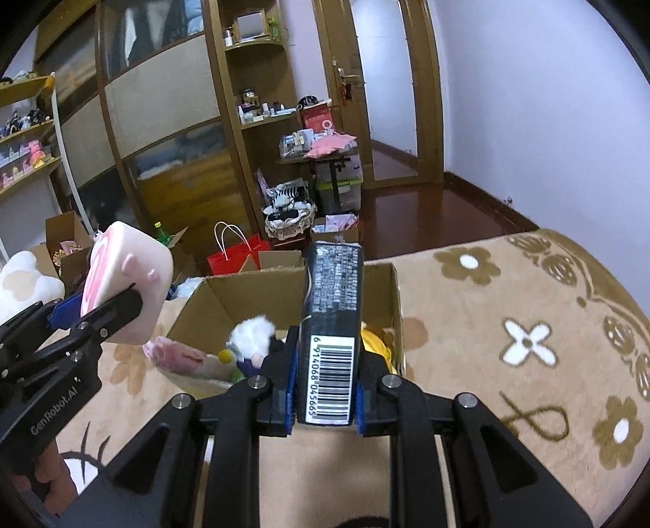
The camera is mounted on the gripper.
Find the distance between the small loaded table at 325,158 and the camera. [cm] Answer in JSON.
Answer:
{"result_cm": 108.0}
How far is the barcode at 330,379 from where the picture was taken, in cm? Answer in JSON.
Answer:
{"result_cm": 8.3}
Depth to the beige flower-patterned rug at 507,325, please. [cm] Answer in JSON.
Answer:
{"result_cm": 27.3}
How far does the white fluffy toy at 253,332 lie from the point of view of this shot, in cm? Answer in JSON.
Answer:
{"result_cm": 24.9}
